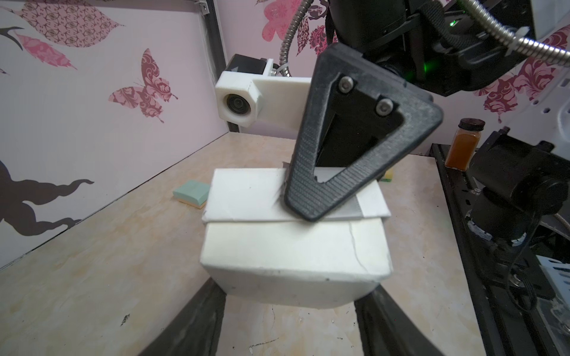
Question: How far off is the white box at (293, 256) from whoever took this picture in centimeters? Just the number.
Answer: 6.9

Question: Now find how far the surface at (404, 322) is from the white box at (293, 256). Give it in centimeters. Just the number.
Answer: 4.0

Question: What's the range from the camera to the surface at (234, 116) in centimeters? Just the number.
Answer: 16.8

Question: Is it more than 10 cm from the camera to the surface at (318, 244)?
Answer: no

